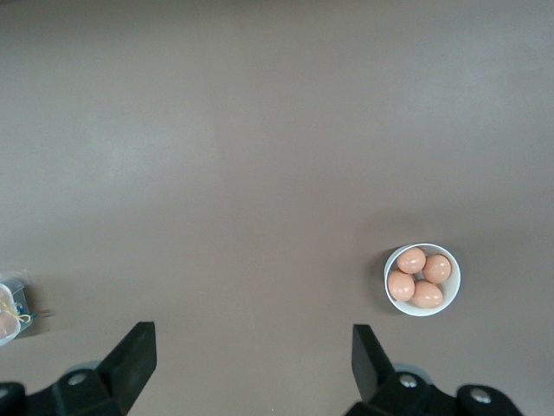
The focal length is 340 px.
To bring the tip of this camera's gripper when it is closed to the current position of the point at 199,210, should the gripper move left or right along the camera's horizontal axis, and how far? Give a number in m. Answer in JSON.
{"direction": "left", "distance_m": 0.122}

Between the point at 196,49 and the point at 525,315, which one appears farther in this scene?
the point at 525,315

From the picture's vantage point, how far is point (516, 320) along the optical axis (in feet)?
1.88

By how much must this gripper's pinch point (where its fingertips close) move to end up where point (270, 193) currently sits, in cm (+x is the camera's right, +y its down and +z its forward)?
(-0.3, -8.6, 39.1)

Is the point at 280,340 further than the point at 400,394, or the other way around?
the point at 280,340

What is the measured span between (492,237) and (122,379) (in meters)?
0.60

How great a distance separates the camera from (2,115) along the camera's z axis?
21.53 inches

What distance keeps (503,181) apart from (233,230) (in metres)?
0.45

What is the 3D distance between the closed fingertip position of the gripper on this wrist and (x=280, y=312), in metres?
0.43

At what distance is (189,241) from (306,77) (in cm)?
33.0

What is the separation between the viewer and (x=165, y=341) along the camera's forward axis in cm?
59.3

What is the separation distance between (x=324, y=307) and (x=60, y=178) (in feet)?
1.63

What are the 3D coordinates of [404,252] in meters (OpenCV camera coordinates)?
(0.196, 0.068, 0.523)

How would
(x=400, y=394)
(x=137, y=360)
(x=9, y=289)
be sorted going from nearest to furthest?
(x=400, y=394) → (x=137, y=360) → (x=9, y=289)

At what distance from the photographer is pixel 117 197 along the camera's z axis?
56.0 centimetres

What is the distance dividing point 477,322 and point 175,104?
0.63 meters

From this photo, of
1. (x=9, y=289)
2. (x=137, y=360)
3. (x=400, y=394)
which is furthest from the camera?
(x=9, y=289)

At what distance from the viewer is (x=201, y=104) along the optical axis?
21.19 inches

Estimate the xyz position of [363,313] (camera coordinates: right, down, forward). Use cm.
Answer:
(14.7, 17.9, 57.7)

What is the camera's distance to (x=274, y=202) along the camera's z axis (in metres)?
0.56

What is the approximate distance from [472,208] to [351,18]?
1.188 feet

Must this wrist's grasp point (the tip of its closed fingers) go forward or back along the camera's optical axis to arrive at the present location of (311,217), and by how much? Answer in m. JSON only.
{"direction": "forward", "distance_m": 0.394}

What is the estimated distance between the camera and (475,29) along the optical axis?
0.52 metres

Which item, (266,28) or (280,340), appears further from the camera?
(280,340)

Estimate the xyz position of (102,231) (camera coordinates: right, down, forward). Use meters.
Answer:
(-0.302, 0.038, 0.569)

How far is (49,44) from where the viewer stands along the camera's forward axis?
1.742ft

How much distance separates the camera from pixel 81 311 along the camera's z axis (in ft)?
1.93
